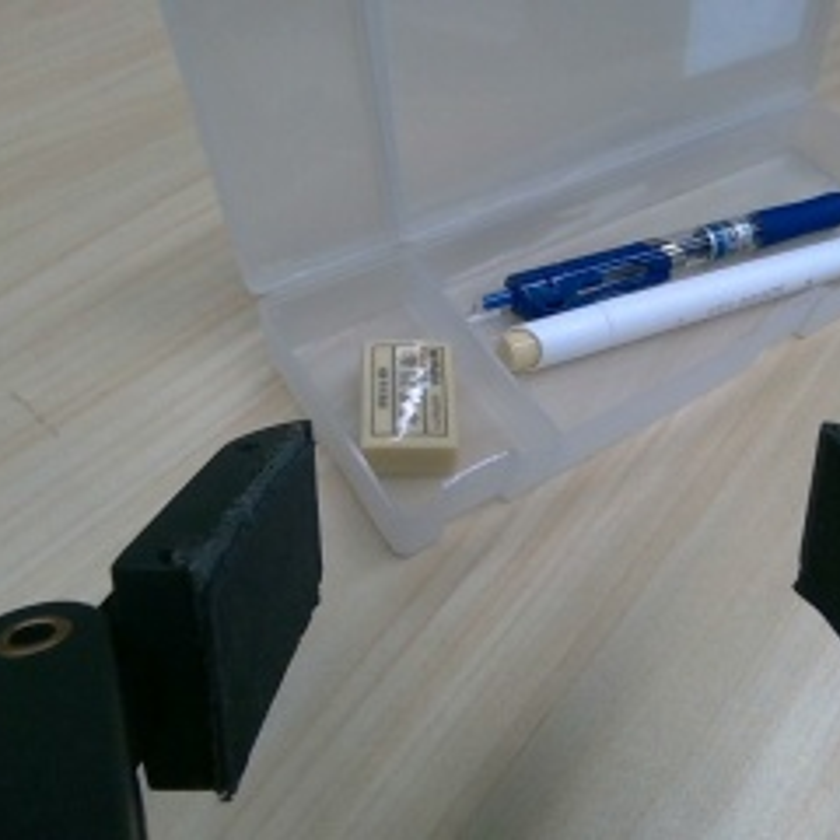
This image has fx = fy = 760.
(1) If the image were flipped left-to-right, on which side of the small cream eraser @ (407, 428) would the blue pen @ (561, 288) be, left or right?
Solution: left
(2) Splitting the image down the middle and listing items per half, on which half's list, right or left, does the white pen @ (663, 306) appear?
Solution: right
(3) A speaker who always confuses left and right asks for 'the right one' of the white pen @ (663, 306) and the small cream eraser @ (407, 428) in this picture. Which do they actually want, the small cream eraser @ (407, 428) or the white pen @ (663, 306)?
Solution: the small cream eraser
